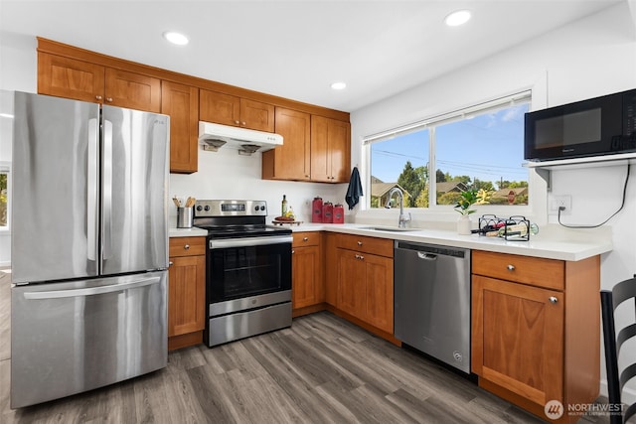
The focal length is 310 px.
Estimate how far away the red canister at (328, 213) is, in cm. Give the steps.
Endpoints: (328, 201), (327, 223)
Physical size ≈ 27.1 cm
Size in pixels = √((328 − 327)² + (223 − 201)²) = 22 px
Depth = focal length × physical size / size in pixels = 310 × 27.1 / 22 = 381.9 cm
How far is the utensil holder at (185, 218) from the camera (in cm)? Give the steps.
Endpoints: (185, 206), (185, 228)
Physical size ≈ 20.2 cm
Size in pixels = 228 − 206 = 22 px
Depth = focal length × physical size / size in pixels = 310 × 20.2 / 22 = 284.6 cm
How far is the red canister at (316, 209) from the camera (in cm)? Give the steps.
Endpoints: (317, 196), (316, 223)
Physical size ≈ 32.9 cm
Size in pixels = √((317 − 316)² + (223 − 196)²) = 27 px
Depth = focal length × physical size / size in pixels = 310 × 32.9 / 27 = 377.7 cm
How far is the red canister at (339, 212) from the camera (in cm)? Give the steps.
Endpoints: (338, 204), (338, 224)
Physical size ≈ 24.9 cm
Size in pixels = 224 − 204 = 20 px
Depth = focal length × physical size / size in pixels = 310 × 24.9 / 20 = 385.9 cm
